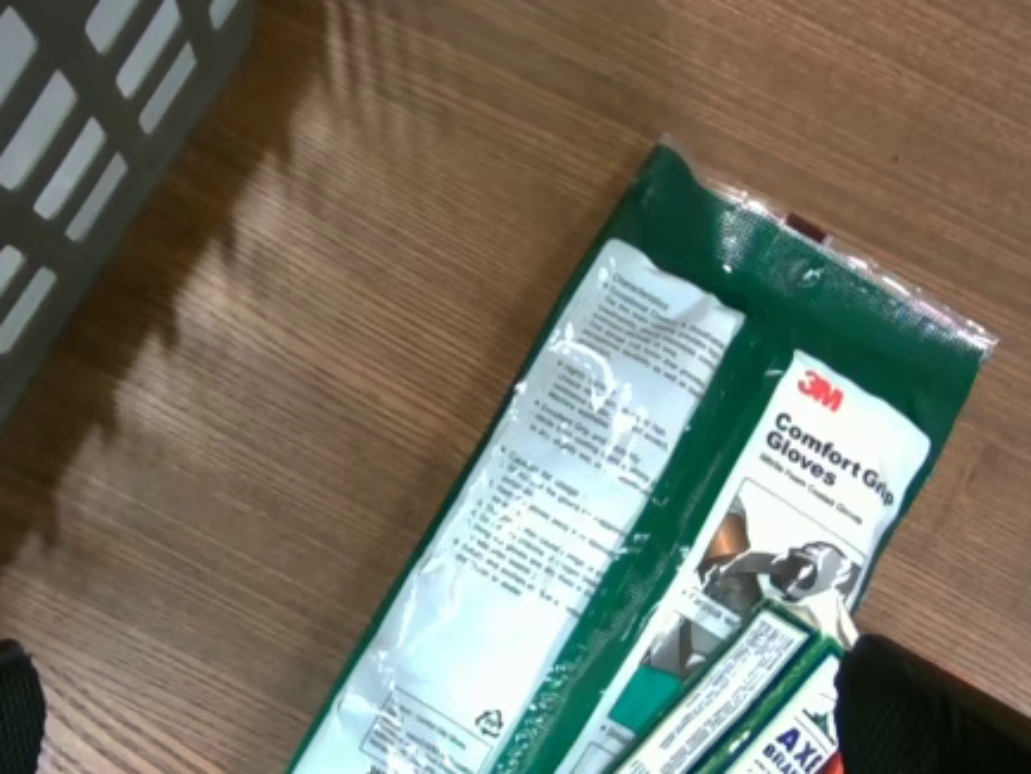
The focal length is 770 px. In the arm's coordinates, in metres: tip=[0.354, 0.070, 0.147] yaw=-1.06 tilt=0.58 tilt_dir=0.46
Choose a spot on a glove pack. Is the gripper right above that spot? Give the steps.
Glove pack: at (633, 528)
Where the gripper would land: (426, 578)
Offset right in the picture ≈ 0.063 m
Offset up in the picture ≈ 0.015 m
Picture right, in the arm's axes = (cos(yaw), sin(yaw)) = (cos(-1.06), sin(-1.06)) = (0.489, -0.872)
Picture up, in the arm's axes = (-sin(yaw), cos(yaw)) = (0.872, 0.489)
Move = offset right × picture right + offset up × picture up = 0.063 × (0.489, -0.872) + 0.015 × (0.872, 0.489) = (0.044, -0.048) m
Target = tip + move = (0.354, 0.070) + (0.044, -0.048) = (0.398, 0.022) m
Distance to move = √(0.044² + (-0.048)²) = 0.065 m
Lined up (within 0.02 m)? 0.065 ≥ 0.02, so no
